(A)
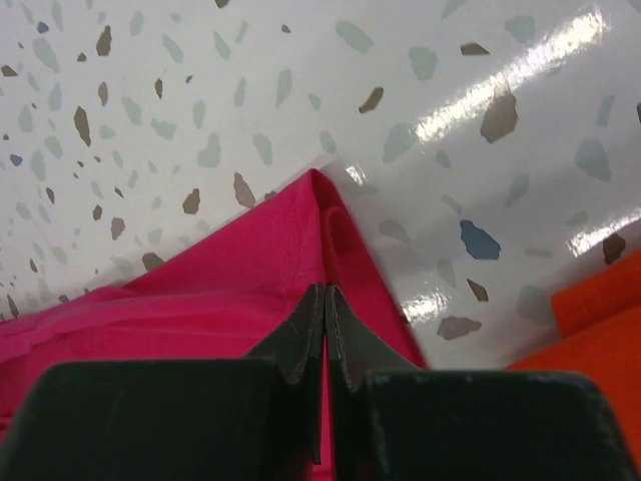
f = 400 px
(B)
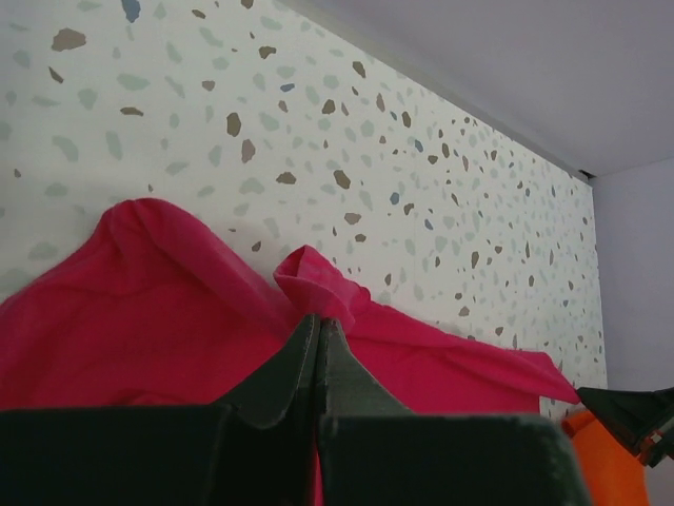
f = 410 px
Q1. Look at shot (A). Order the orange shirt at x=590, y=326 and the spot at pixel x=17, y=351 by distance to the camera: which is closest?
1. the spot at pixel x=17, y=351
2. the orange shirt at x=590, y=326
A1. 2.

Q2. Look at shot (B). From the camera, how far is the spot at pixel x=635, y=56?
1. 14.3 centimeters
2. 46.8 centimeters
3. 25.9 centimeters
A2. 2.

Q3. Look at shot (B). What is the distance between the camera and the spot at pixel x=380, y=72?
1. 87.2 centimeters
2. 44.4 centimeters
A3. 2.

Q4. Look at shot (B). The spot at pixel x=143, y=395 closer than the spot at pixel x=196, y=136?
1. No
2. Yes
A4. 2.

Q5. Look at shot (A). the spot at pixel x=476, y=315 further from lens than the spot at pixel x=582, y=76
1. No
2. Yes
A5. 2.

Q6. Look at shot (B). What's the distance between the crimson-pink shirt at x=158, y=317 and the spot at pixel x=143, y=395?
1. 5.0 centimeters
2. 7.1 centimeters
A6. 1.

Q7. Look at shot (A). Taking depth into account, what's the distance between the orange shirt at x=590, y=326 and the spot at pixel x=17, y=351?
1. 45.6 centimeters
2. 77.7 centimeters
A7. 1.

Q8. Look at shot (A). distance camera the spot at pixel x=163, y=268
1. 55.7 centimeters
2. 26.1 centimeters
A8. 2.

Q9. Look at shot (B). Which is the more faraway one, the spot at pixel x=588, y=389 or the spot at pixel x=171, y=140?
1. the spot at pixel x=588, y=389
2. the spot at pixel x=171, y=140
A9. 1.

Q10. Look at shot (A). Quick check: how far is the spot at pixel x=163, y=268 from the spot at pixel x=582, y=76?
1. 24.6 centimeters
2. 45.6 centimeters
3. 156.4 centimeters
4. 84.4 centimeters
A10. 1.

